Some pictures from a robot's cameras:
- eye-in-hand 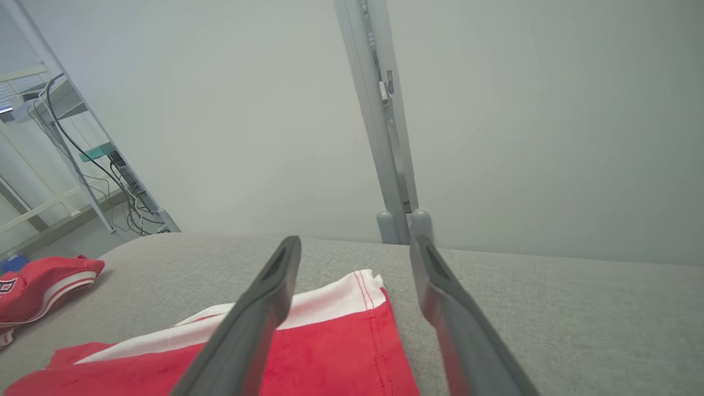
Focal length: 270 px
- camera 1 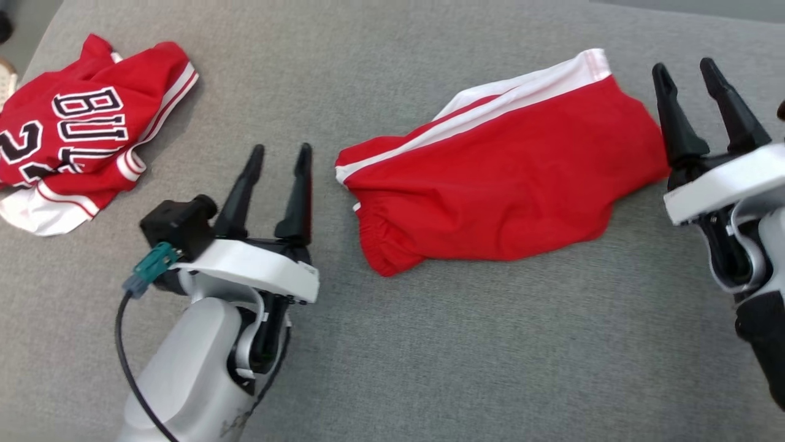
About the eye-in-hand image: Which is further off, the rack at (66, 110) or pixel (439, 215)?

The rack at (66, 110)

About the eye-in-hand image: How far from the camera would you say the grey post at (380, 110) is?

46.9 cm

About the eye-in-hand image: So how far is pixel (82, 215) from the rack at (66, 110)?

146.0 cm

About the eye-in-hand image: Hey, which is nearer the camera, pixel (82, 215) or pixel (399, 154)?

Pixel (399, 154)

